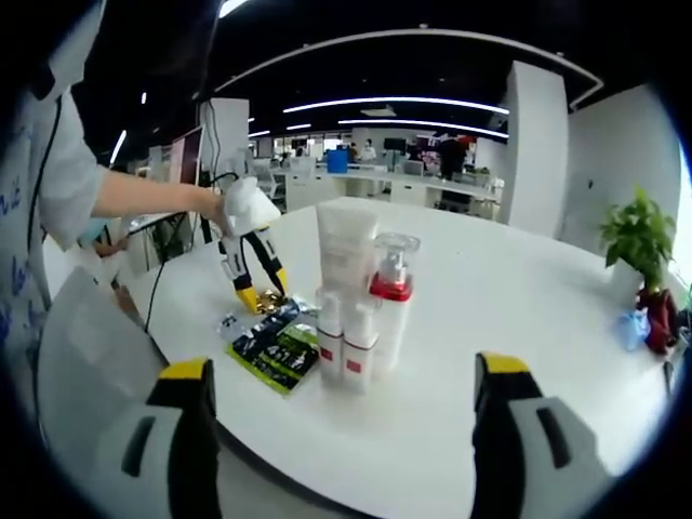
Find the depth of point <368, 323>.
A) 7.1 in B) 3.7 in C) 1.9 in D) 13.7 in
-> A
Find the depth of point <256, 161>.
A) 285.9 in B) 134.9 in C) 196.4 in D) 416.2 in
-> B
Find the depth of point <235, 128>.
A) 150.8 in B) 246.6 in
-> A
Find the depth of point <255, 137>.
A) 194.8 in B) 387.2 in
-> A
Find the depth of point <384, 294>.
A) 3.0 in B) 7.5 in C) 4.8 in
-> B
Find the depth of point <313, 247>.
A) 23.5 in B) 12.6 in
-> A
